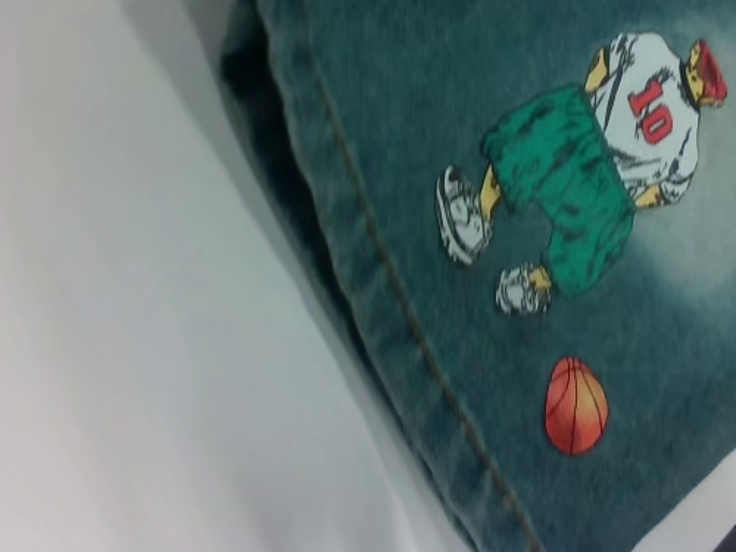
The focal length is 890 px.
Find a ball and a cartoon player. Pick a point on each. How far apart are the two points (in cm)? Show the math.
Ball: at (577, 409), depth ≈ 24.3 cm
Cartoon player: at (598, 152), depth ≈ 26.5 cm
Difference across the image ≈ 7.2 cm
Depth difference = 26.5 - 24.3 = 2.2 cm
Total distance = sqrt(difference across the image^2 + depth difference^2) = sqrt(7.2^2 + 2.2^2) = 7.5 cm
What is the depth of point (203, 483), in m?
0.169
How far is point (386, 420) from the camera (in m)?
0.202
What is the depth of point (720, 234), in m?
0.305
